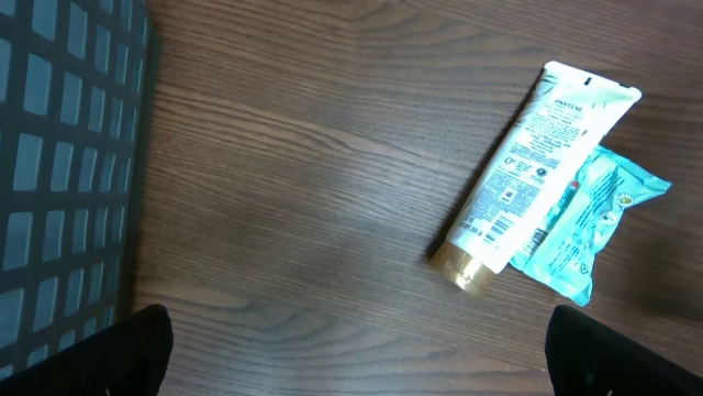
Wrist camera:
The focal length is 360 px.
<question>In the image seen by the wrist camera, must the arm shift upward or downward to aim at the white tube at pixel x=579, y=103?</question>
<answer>up</answer>
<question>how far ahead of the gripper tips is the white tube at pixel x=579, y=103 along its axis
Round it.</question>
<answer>22 cm</answer>
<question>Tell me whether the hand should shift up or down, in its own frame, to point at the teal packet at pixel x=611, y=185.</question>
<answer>down</answer>
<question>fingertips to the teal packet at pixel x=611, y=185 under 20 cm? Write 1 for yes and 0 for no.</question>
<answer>0</answer>
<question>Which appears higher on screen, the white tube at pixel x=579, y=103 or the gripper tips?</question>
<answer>the white tube at pixel x=579, y=103</answer>
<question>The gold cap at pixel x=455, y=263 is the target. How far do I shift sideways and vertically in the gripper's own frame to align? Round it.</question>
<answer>right: 8 cm, down: 9 cm</answer>
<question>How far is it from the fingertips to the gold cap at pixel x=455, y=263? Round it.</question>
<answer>20 cm</answer>
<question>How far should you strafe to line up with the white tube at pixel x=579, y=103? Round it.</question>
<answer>right: 19 cm</answer>
